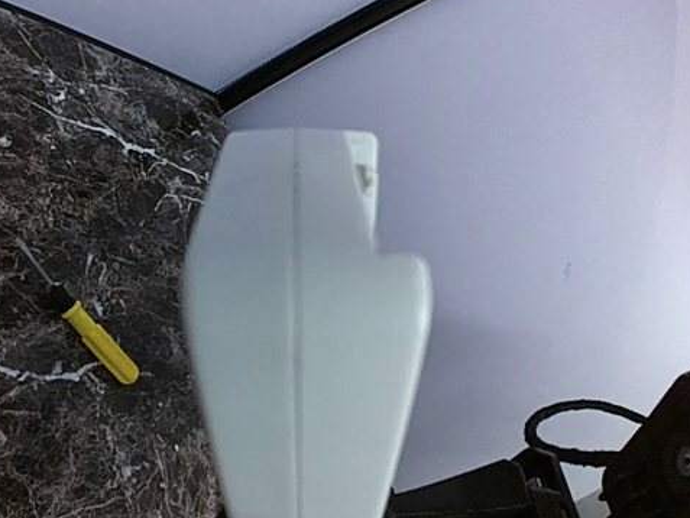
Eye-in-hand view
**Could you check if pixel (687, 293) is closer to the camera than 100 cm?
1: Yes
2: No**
1: Yes

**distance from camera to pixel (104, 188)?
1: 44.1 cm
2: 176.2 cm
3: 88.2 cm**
1: 44.1 cm

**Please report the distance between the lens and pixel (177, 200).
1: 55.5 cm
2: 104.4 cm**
1: 55.5 cm

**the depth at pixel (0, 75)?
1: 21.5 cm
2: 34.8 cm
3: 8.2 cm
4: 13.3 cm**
2: 34.8 cm

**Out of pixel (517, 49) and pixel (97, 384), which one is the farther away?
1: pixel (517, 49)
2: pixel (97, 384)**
1: pixel (517, 49)

